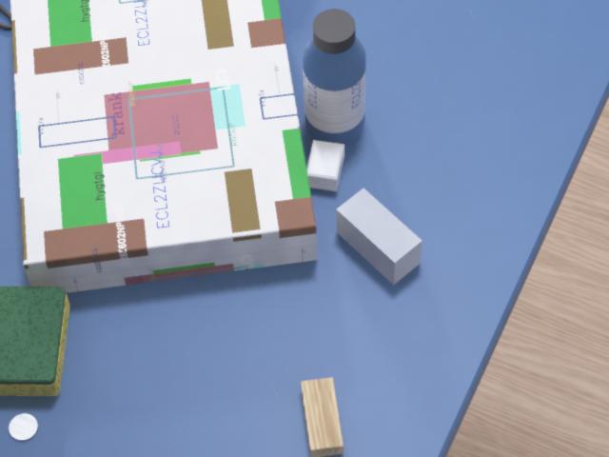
What distance separates the block at (322, 417) from the point at (101, 73)?
1) 31.0 centimeters
2) 51.5 centimeters
Answer:
1
How far would I have to move to get from the point at (161, 228) to the coin at (23, 427) in a straight line?
1) 7.8 centimeters
2) 16.4 centimeters
3) 11.3 centimeters
Answer:
2
Please report the distance between the lens and the block at (322, 417).
1) 203.7 centimeters
2) 51.1 centimeters
3) 102.0 centimeters
4) 406.9 centimeters
Answer:
3
